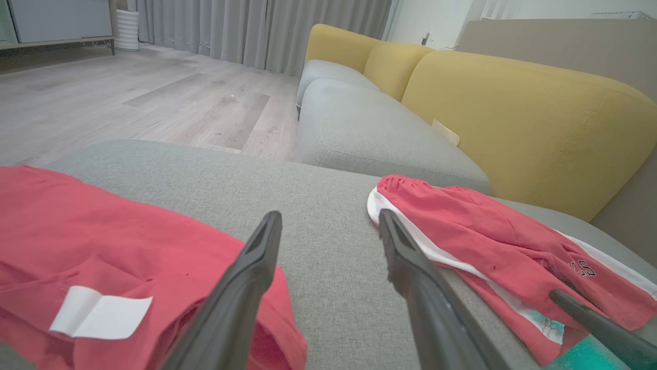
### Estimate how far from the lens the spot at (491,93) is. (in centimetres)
It's roughly 85.9 centimetres from the lens.

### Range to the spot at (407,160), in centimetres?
It's roughly 67.2 centimetres from the lens.

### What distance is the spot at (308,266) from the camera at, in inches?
Approximately 9.2 inches.

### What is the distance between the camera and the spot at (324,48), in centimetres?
257.3 centimetres.

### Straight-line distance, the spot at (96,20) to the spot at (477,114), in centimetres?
roughly 286.3 centimetres

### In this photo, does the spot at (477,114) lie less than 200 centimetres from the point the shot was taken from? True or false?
true

